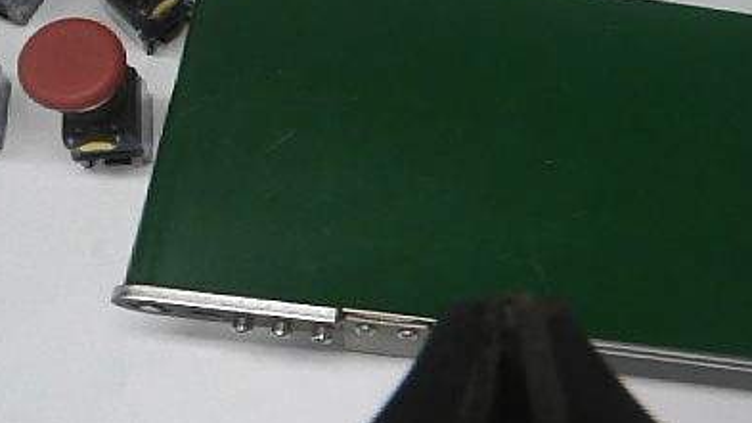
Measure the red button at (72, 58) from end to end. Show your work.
Physical size ≈ 3.7 cm
Endpoints: (72, 18), (72, 111)
Size in pixels = 111 − 18 = 93 px
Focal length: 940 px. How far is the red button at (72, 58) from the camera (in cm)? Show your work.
Depth = focal length × physical size ÷ size in pixels = 940 × 3.7 ÷ 93 = 37.4 cm
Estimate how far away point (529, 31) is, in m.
0.390
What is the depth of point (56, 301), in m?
0.394
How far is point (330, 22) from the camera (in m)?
0.381
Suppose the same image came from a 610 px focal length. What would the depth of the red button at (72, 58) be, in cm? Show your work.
Depth = focal length × physical size ÷ size in pixels = 610 × 3.7 ÷ 93 = 24.3 cm
